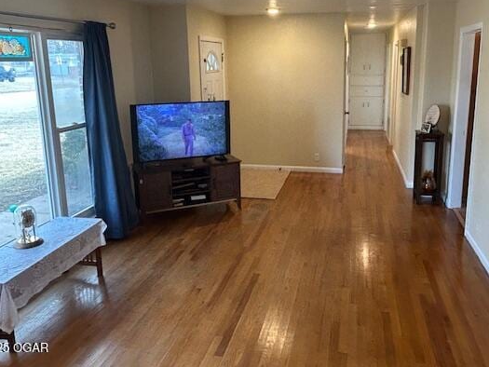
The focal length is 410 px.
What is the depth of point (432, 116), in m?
4.789
